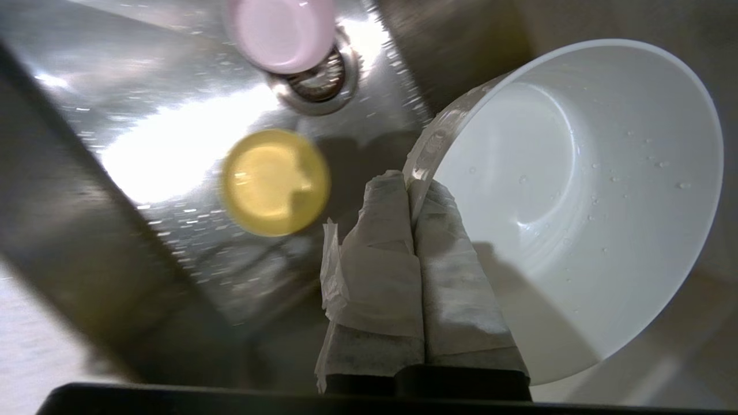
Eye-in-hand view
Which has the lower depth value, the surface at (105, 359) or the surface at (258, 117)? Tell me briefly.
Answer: The surface at (105, 359), by the look of it.
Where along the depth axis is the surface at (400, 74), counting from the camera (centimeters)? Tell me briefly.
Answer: Depth: 52.0 centimeters.
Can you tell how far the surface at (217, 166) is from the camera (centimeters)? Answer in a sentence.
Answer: It's 43.6 centimeters away.
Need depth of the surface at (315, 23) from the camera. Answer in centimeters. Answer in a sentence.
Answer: That's 45.2 centimeters.
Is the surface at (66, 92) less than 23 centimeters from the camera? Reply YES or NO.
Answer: NO
